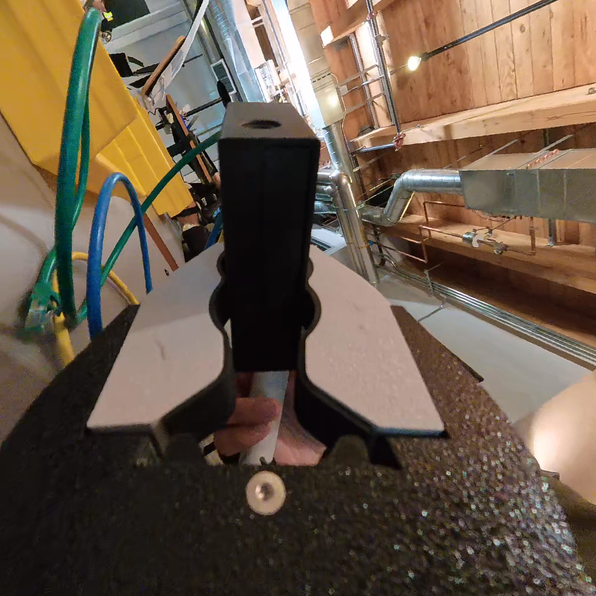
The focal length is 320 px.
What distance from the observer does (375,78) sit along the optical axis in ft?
11.828

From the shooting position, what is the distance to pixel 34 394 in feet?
0.450

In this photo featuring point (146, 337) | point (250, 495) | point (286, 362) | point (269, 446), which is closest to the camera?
point (250, 495)

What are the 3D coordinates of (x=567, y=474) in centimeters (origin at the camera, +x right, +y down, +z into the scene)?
(210.8, 137.8, 288.5)

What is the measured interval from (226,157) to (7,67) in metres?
0.313

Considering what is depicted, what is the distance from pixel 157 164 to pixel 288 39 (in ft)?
12.448

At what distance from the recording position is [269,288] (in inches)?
3.88

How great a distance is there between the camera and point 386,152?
4174 millimetres

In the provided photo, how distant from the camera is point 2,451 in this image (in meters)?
0.055

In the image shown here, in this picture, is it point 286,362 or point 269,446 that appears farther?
point 269,446

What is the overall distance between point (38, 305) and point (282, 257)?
145 mm

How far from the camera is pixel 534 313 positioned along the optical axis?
325.7 cm

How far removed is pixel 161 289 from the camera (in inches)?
3.72

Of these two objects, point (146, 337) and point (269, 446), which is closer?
point (146, 337)

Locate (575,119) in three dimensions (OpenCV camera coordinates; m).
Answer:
(1.653, -1.092, 2.023)

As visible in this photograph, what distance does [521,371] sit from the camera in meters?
2.958

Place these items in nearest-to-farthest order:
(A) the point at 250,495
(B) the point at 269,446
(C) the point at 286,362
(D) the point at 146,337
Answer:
(A) the point at 250,495 → (D) the point at 146,337 → (C) the point at 286,362 → (B) the point at 269,446

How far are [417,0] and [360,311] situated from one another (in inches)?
153.76

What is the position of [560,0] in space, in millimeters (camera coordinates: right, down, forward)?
(1641, -1884, 2045)

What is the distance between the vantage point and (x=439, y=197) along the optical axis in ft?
12.478

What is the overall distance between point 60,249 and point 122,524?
11.9 cm

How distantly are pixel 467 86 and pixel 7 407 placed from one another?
3721 mm

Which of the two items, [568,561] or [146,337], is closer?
[568,561]
